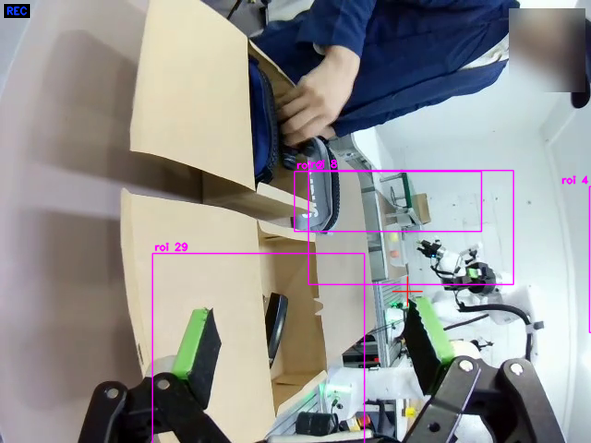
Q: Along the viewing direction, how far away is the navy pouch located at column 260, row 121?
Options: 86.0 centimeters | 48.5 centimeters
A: 48.5 centimeters
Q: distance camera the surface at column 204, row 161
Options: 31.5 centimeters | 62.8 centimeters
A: 31.5 centimeters
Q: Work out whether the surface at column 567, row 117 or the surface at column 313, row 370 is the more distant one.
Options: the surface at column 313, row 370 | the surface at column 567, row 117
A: the surface at column 567, row 117
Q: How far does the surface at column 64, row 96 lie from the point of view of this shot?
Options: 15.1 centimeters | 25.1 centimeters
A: 25.1 centimeters
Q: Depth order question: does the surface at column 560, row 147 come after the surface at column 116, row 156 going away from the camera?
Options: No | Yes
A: Yes
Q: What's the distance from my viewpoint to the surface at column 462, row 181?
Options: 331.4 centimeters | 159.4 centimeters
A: 331.4 centimeters
